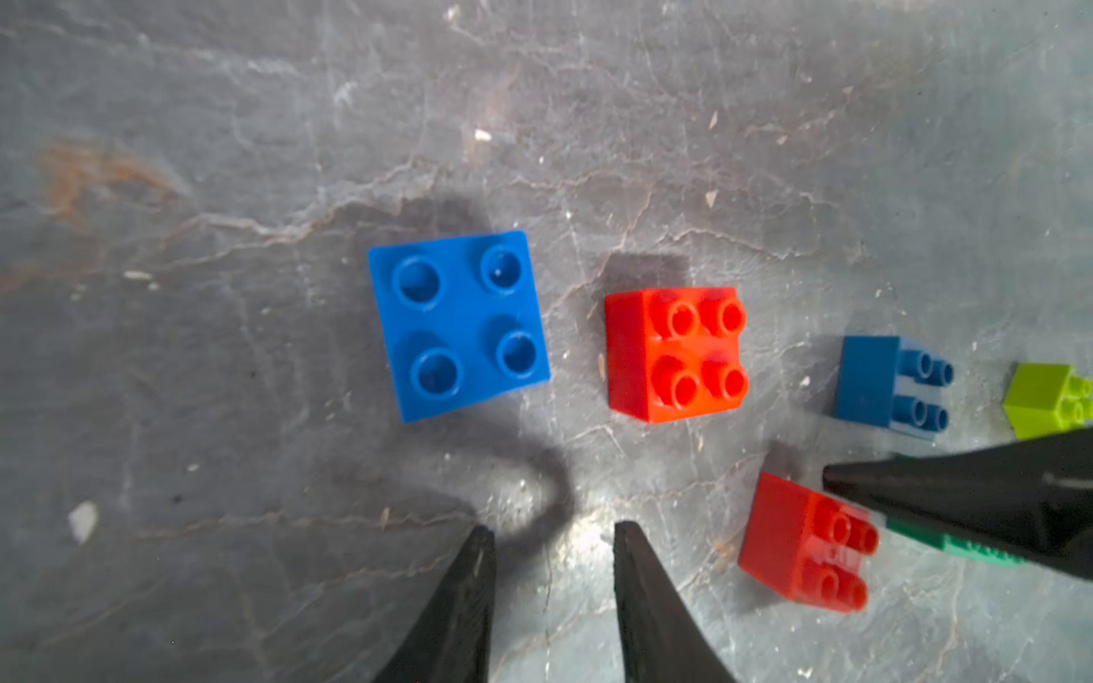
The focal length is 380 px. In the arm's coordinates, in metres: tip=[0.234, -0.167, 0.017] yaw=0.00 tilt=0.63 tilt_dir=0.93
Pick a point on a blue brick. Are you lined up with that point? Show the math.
Blue brick: at (459, 325)
Where the gripper would land if it went straight down: (536, 533)
Error right in the picture ≈ -0.025 m
Error up in the picture ≈ 0.051 m
Picture right, in the arm's axes = (cos(yaw), sin(yaw)) = (cos(0.00), sin(0.00)) = (1.000, 0.000)
Picture up, in the arm's axes = (-sin(yaw), cos(yaw)) = (0.000, 1.000)
Move = error right × picture right + error up × picture up = -0.025 × (1.000, 0.000) + 0.051 × (0.000, 1.000) = (-0.025, 0.051) m
New position = tip + move = (0.234, -0.167) + (-0.025, 0.051) = (0.209, -0.116) m
Length of the move = √((-0.025)² + 0.051²) = 0.057 m
Lined up (within 0.02 m)? 0.057 ≥ 0.02, so no
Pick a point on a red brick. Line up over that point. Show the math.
Red brick: at (678, 354)
Where the gripper would land if it went straight down: (536, 533)
Error right in the picture ≈ 0.031 m
Error up in the picture ≈ 0.045 m
Picture right, in the arm's axes = (cos(yaw), sin(yaw)) = (cos(0.00), sin(0.00)) = (1.000, 0.000)
Picture up, in the arm's axes = (-sin(yaw), cos(yaw)) = (0.000, 1.000)
Move = error right × picture right + error up × picture up = 0.031 × (1.000, 0.000) + 0.045 × (0.000, 1.000) = (0.031, 0.045) m
New position = tip + move = (0.234, -0.167) + (0.031, 0.045) = (0.265, -0.122) m
Length of the move = √(0.031² + 0.045²) = 0.055 m
Lined up before the move (within 0.02 m)? 0.055 ≥ 0.02, so no
